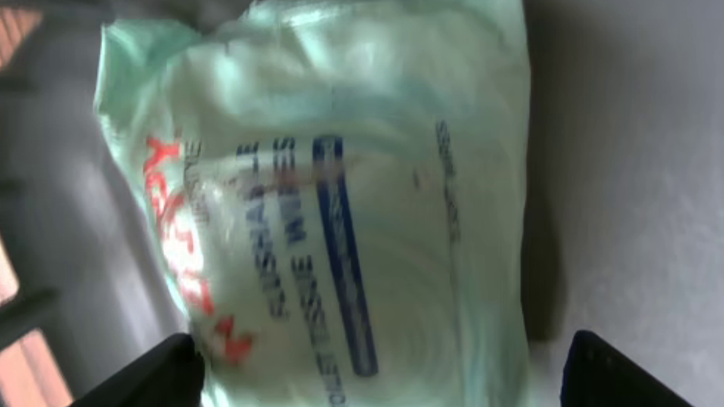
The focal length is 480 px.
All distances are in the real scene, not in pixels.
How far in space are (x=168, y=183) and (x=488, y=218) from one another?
5.0cm

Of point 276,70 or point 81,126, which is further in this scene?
point 81,126

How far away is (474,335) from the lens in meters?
0.083

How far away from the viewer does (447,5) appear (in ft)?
0.226

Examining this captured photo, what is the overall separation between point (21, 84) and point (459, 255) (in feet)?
0.303

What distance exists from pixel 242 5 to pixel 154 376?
6.1 cm

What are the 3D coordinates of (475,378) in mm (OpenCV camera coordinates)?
(20, 31, 86)

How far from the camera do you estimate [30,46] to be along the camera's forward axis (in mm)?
88

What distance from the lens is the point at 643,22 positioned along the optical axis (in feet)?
0.247

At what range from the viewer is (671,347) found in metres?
0.096

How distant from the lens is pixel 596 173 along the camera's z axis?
3.40 inches

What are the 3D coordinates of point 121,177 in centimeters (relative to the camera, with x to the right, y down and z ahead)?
(-5.8, -0.6, 11.4)

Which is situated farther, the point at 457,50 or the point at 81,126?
the point at 81,126

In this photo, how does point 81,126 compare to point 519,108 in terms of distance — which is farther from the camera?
point 81,126

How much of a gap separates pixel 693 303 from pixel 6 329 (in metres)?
0.144

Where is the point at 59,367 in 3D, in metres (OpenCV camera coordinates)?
(-0.074, 0.040, 0.117)

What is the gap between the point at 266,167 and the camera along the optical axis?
0.070 metres

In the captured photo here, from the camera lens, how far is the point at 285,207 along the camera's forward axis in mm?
72

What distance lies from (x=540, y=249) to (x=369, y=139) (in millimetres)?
46

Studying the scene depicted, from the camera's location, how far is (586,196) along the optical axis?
3.48 inches

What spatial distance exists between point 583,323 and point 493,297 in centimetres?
3.0
